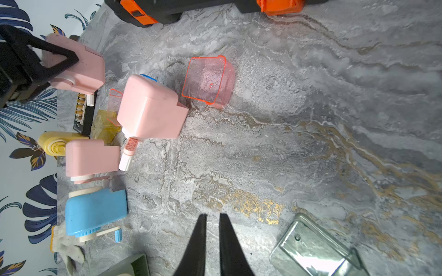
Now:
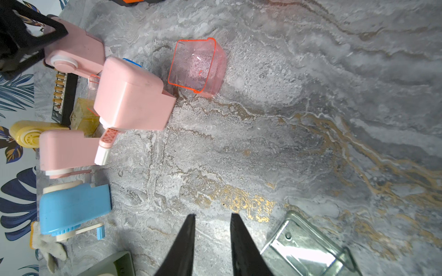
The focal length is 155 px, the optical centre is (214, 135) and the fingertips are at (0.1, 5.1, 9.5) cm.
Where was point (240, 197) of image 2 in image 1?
[250, 201]
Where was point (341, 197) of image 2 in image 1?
[347, 200]
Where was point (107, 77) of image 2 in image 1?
[129, 92]
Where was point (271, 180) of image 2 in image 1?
[279, 184]
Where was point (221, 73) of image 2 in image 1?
[230, 85]
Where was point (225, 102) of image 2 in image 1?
[235, 112]
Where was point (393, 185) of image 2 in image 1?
[396, 188]
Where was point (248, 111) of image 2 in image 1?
[256, 120]
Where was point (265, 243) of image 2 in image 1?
[275, 244]
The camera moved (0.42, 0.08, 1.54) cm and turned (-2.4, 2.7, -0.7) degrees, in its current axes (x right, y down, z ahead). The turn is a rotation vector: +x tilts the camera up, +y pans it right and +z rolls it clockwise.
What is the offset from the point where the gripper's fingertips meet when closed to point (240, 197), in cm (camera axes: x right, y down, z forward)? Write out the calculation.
Match in image 1: (250, 201)
Lens distortion: small
Without the rotation = (250, 201) rotated by (2.4, -2.7, 0.7) degrees = (241, 193)
Shift in y = 193 - 197 = -4 px, too small to triangulate
Depth: about 17.4 cm
Right of the camera: about 2.9 cm
Down from the camera: about 6.6 cm
From the fingertips = (right, down, depth) - fingertips = (2.9, 6.6, 17.4) - (0.1, 5.1, 9.5) = (2.8, 1.5, 7.9) cm
If I closed now, would that point be between the fingertips? no
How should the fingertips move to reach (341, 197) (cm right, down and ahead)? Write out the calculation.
Match in image 1: (347, 200)
Lens distortion: small
Without the rotation = (347, 200) rotated by (2.4, -2.7, 0.7) degrees = (332, 192)
Shift in x = 332 - 341 = -9 px, too small to triangulate
Depth: about 13.2 cm
Right of the camera: about 10.9 cm
Down from the camera: about 5.0 cm
From the fingertips = (right, down, depth) - fingertips = (10.9, 5.0, 13.2) - (0.1, 5.1, 9.5) = (10.8, -0.1, 3.7) cm
If I closed now, would that point be between the fingertips? no
